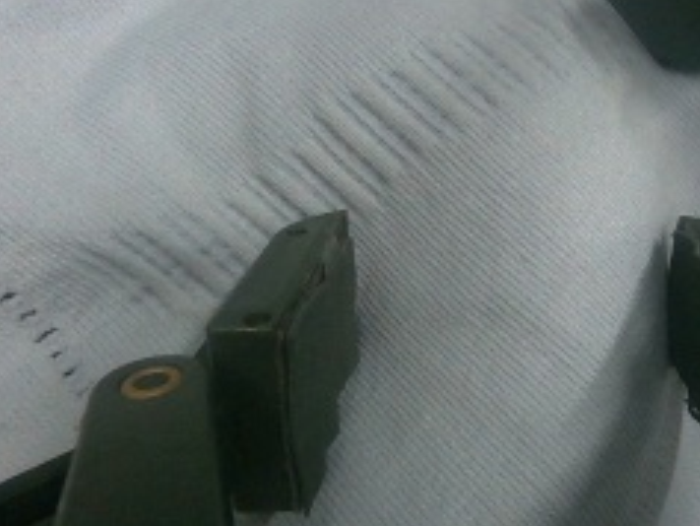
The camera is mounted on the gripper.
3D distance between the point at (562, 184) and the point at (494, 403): 3.6 cm.
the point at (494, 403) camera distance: 9.0 cm.
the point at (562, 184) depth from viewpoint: 9.7 cm.
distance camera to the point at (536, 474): 8.7 cm.
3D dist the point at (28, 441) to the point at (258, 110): 5.9 cm.
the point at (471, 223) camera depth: 9.7 cm.
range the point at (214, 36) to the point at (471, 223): 5.7 cm.
